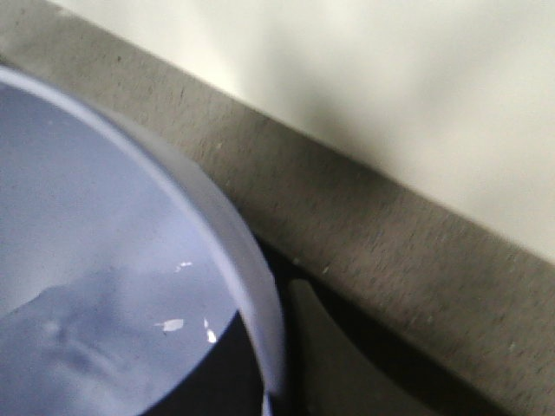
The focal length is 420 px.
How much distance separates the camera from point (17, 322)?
16.0 centimetres
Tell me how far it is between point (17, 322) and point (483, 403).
25.5 centimetres
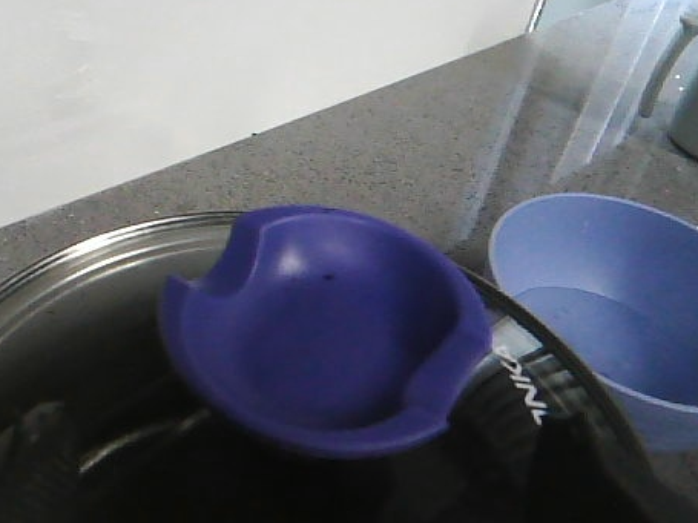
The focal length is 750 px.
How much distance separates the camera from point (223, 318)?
14.2 centimetres
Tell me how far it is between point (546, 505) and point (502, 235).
30.1 centimetres
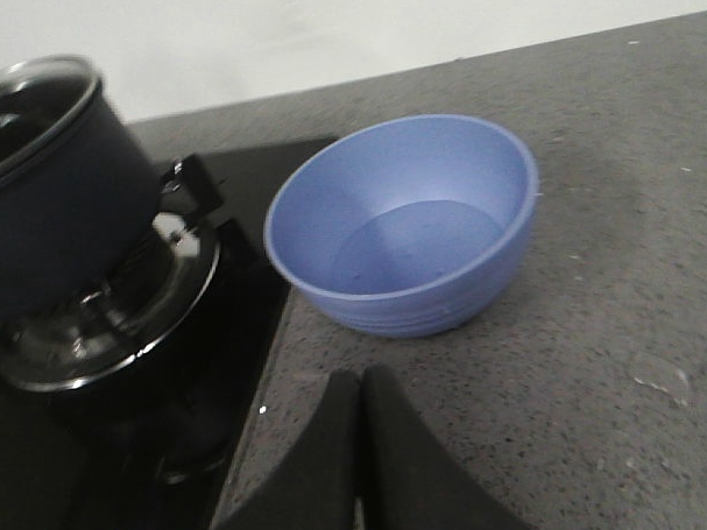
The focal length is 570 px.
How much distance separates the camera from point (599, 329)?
29.4 centimetres
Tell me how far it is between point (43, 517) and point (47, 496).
1.2 centimetres
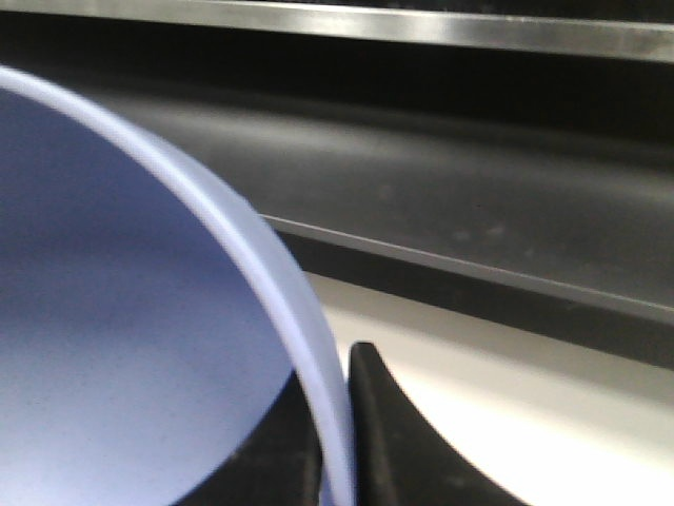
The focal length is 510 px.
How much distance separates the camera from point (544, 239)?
24.7 centimetres
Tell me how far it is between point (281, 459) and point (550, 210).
21.9 centimetres
